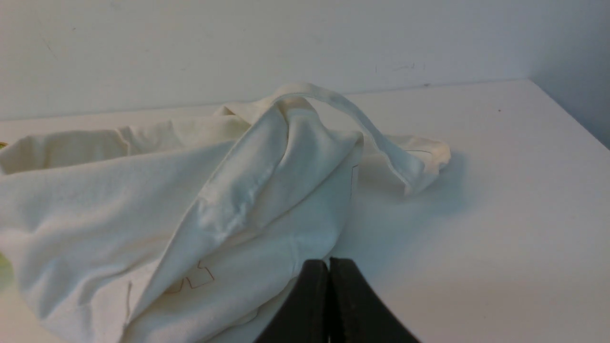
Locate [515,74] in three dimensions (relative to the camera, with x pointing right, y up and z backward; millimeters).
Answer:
(272, 131, -560)

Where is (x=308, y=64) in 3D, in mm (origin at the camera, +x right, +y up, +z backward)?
(5, 140, -540)

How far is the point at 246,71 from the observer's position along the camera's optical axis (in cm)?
54.1

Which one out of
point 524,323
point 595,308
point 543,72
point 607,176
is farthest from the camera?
point 543,72

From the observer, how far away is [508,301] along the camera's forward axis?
0.098 m

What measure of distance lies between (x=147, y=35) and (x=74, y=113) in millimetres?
148

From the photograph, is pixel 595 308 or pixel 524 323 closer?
pixel 524 323

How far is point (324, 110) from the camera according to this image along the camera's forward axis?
0.508 m

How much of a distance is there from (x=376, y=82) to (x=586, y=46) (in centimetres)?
26.0

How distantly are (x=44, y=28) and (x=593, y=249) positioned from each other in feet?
1.904

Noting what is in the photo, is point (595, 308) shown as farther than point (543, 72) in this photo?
No

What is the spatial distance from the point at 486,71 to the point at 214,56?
1.128 feet

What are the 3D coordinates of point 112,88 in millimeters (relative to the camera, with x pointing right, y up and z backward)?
(-239, 109, -539)

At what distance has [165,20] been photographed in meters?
0.495

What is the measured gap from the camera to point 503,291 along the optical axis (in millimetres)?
101

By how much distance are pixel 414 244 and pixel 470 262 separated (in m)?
0.040

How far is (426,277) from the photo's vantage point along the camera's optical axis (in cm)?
30.1

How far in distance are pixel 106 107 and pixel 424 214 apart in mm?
422

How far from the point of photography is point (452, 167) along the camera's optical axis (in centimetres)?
40.8

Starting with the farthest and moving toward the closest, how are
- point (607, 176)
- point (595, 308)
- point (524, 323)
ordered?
point (607, 176) → point (595, 308) → point (524, 323)

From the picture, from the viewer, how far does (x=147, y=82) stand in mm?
538

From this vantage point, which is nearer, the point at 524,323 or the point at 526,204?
the point at 524,323

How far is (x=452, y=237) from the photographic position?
33.2 cm
